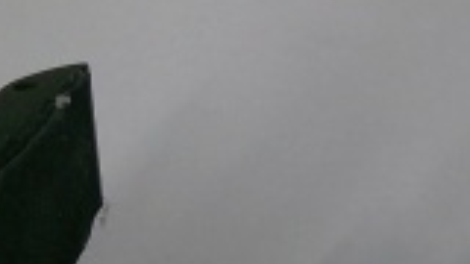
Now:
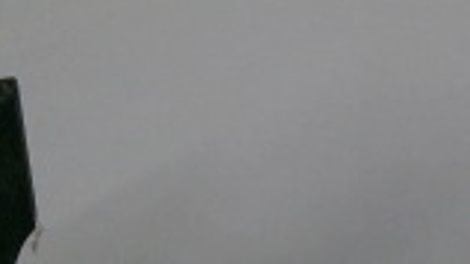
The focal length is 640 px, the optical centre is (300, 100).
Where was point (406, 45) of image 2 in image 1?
out of view
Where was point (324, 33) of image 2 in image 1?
out of view
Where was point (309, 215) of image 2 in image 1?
out of view
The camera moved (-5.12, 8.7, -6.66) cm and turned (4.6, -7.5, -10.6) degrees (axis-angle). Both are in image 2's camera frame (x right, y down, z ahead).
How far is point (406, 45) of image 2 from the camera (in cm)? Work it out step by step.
Same point in image 1: out of view, so can't triangulate
Depth by eye ≈ 19.3 cm
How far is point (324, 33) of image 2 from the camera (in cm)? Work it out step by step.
Same point in image 1: out of view, so can't triangulate
Depth by eye ≈ 19.7 cm
